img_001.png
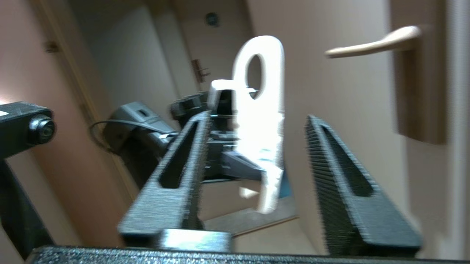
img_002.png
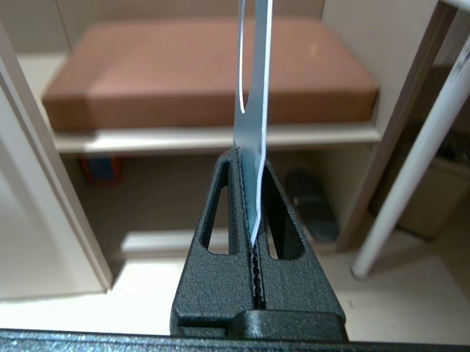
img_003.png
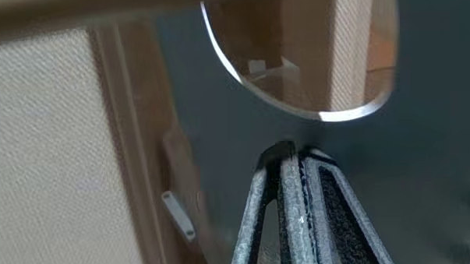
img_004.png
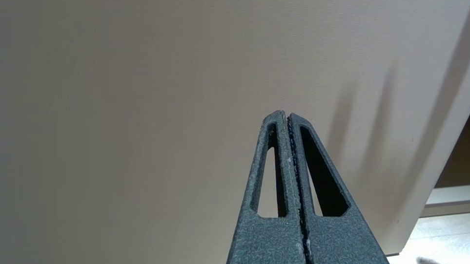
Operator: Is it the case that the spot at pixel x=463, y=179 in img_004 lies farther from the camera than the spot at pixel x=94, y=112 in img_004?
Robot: yes
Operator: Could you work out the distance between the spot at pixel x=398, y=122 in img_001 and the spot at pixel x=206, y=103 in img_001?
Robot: approximately 299 millimetres
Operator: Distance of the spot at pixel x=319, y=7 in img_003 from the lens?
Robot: approximately 182 millimetres
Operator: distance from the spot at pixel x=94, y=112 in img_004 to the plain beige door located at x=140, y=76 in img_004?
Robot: approximately 90 millimetres
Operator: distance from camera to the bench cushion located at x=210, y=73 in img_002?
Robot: approximately 672 millimetres
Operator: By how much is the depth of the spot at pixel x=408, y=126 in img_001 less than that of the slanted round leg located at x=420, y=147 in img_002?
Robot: 257 millimetres
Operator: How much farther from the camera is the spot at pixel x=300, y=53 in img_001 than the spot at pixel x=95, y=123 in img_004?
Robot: 202 millimetres
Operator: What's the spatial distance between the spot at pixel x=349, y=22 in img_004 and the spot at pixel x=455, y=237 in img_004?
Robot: approximately 755 millimetres
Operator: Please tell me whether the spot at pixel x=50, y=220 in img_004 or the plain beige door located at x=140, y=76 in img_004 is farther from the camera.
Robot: the spot at pixel x=50, y=220 in img_004
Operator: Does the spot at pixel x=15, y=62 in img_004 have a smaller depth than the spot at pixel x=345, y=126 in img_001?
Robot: yes
